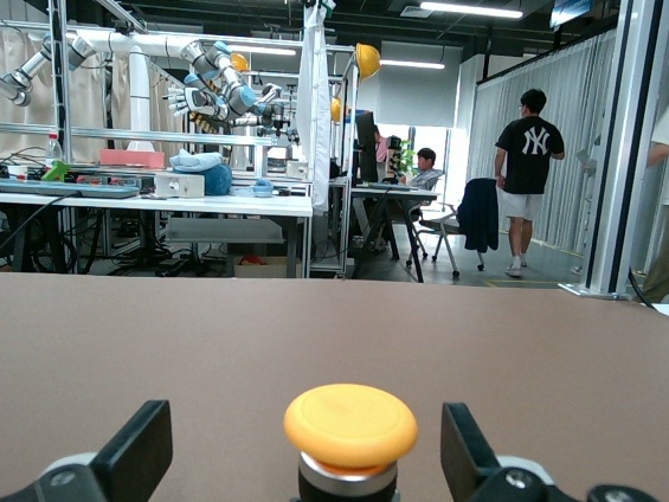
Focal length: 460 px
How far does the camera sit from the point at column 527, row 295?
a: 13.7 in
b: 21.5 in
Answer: b
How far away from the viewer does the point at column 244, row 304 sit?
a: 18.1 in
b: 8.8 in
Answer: a
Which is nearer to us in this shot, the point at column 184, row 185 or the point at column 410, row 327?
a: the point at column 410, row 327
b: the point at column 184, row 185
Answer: a
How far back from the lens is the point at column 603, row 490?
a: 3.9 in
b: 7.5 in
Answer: a
